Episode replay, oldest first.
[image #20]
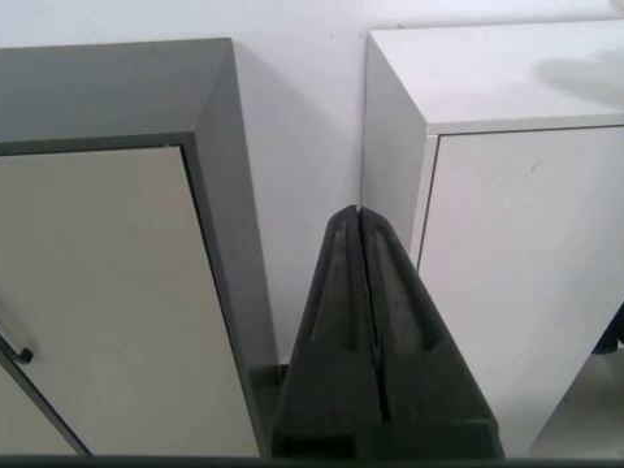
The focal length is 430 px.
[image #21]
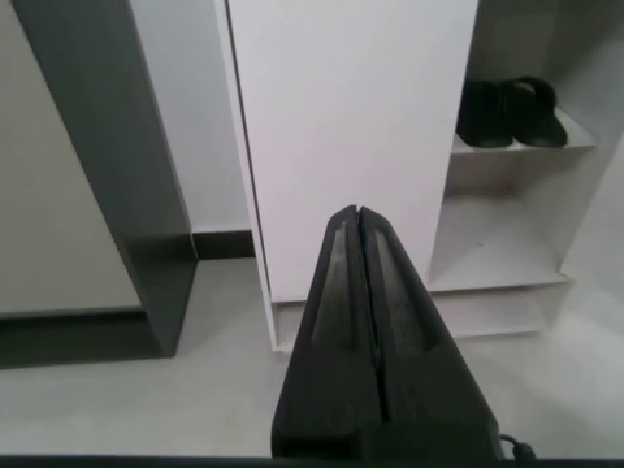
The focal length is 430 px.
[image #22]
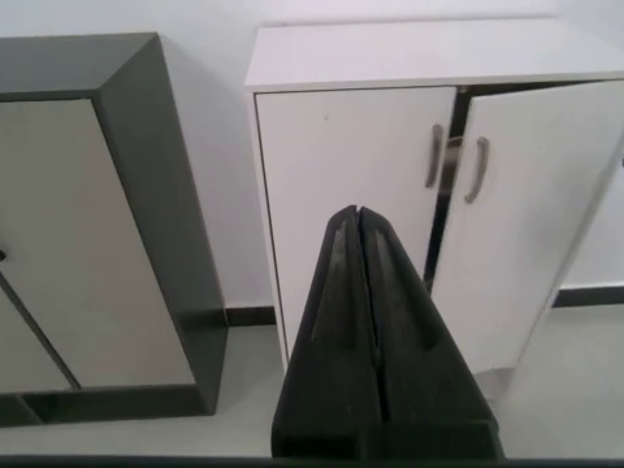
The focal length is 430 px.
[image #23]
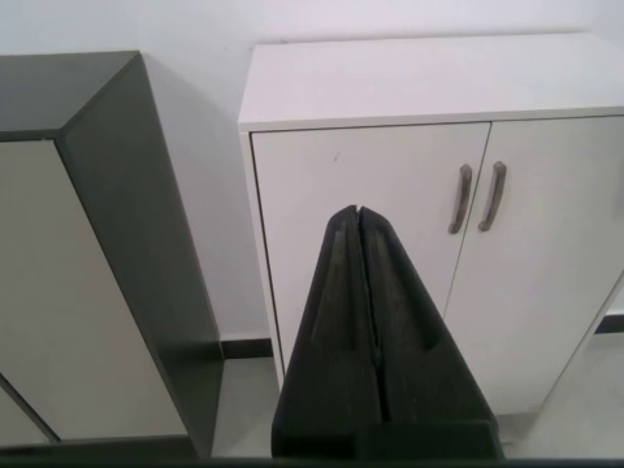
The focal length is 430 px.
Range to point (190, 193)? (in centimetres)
Around 74.5 centimetres.
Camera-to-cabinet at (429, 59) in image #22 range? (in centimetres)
That's 53.9 centimetres.
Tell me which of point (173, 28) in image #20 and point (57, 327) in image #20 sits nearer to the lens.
Point (57, 327) in image #20 is nearer.
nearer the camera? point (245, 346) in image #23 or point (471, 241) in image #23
Point (471, 241) in image #23 is closer.
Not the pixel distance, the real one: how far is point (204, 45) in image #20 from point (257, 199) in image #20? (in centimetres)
roughly 23.2 centimetres
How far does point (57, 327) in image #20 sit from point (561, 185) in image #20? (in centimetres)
Around 47.1 centimetres, point to point.
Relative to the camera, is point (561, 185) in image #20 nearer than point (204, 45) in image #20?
yes
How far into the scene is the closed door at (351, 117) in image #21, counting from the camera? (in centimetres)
45.8 centimetres from the camera.
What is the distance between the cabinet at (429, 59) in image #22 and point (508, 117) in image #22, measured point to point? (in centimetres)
It's about 12.4 centimetres.
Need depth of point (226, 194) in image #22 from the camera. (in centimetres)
Looks like 87.0 centimetres.
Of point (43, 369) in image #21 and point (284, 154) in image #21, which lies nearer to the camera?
The closer one is point (284, 154) in image #21.
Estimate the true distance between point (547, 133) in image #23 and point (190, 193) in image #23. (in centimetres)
Straight line: 55.2 centimetres.
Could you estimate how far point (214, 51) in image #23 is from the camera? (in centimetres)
It's roughly 60.0 centimetres from the lens.
